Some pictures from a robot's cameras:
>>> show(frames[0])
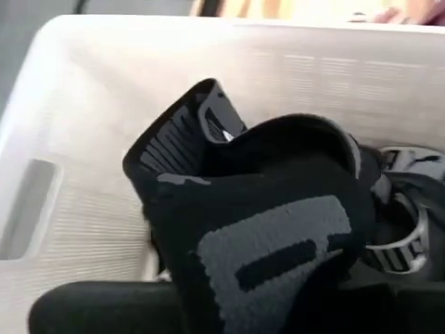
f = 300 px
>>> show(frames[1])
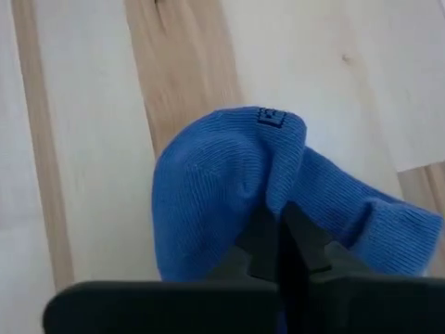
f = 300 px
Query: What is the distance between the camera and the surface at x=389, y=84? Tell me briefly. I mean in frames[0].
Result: Somewhere near 0.198 m.
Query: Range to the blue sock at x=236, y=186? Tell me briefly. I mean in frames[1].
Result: It's roughly 0.097 m from the lens.
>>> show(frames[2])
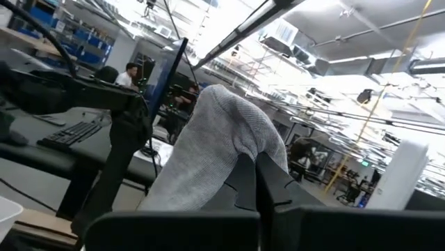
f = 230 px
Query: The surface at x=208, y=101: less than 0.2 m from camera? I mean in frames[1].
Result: Yes
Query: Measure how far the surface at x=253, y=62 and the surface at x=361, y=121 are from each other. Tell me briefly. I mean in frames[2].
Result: roughly 2.635 m
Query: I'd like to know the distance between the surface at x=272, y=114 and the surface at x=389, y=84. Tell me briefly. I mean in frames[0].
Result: Close to 0.113 m.
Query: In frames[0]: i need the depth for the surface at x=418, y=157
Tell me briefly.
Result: Roughly 0.255 m.
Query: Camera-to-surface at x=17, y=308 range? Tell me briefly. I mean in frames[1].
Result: It's 0.103 m away.
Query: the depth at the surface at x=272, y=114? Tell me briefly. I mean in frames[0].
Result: Roughly 0.289 m.
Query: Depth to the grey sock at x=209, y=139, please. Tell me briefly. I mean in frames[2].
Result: Its depth is about 0.118 m.
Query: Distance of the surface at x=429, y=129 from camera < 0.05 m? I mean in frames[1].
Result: No
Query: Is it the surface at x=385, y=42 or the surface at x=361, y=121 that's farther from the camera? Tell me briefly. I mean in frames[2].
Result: The more distant is the surface at x=361, y=121.
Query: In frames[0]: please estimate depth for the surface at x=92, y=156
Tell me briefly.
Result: That's 0.298 m.
